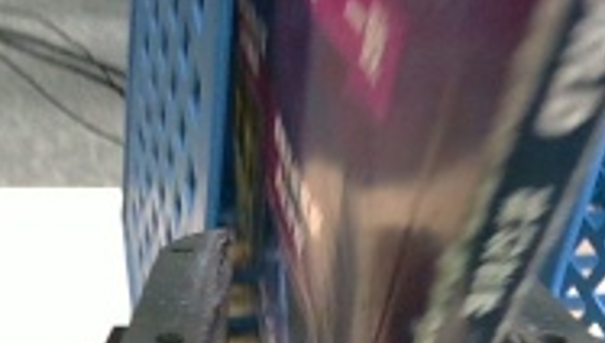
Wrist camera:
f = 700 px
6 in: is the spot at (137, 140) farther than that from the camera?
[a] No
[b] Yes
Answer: b
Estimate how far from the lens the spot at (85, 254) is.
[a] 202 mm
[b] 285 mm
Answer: b
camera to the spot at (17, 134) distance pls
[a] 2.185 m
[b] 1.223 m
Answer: b
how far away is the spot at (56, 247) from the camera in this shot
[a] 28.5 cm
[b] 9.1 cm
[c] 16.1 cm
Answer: a
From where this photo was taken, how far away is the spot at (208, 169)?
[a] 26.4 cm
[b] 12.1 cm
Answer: b
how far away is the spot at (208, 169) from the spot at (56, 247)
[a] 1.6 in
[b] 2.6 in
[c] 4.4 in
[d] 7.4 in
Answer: d
